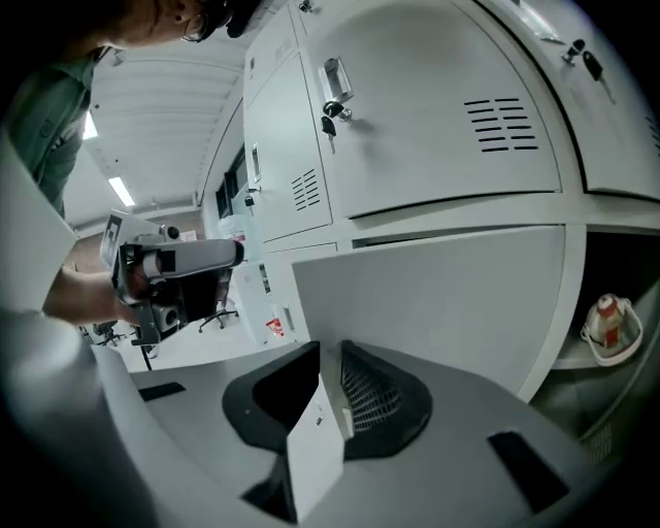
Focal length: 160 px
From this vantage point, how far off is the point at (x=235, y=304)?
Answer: 1.51m
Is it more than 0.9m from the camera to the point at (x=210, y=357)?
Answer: yes
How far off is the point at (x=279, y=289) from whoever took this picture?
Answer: 0.42m
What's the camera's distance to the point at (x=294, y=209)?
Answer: 0.30m
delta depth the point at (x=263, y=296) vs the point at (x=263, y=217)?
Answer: 1.09m
